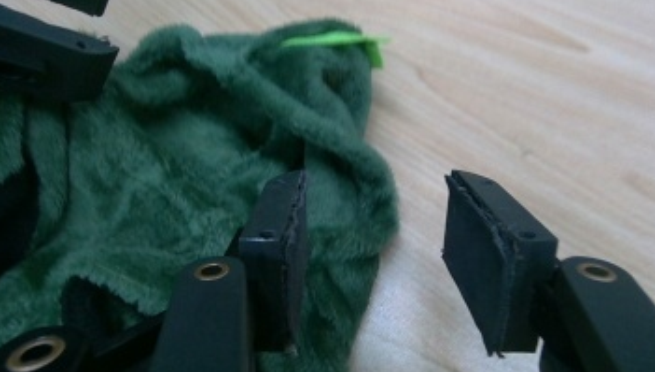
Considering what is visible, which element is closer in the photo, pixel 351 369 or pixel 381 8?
pixel 351 369

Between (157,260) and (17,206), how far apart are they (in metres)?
0.069

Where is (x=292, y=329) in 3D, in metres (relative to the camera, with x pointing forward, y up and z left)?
(0.075, -0.026, 0.006)

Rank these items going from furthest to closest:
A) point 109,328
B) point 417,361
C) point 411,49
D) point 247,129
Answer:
1. point 411,49
2. point 247,129
3. point 417,361
4. point 109,328

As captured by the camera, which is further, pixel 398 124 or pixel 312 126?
pixel 398 124

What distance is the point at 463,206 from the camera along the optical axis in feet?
0.299

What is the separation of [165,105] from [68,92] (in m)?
0.033

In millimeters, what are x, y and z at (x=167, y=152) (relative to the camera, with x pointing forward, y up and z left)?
(151, 12, 59)

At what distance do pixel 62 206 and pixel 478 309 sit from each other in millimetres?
137

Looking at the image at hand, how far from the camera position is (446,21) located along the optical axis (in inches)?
7.40

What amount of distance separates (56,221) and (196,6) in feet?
0.430

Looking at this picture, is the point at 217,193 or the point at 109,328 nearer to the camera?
the point at 109,328

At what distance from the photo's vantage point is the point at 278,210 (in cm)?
8.1

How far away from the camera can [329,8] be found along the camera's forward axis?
201 millimetres

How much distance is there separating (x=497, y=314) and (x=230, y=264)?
5.0 centimetres

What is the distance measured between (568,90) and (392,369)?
0.427 feet

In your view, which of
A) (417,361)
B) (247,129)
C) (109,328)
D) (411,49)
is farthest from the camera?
(411,49)

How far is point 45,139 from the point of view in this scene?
140mm

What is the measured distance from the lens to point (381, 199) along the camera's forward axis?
0.137 m

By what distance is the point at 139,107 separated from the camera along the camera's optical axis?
157mm

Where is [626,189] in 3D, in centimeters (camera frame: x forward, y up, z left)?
(14.1, -0.1, -10.7)

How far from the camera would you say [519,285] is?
0.071m

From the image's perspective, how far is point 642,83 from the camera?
16.0cm
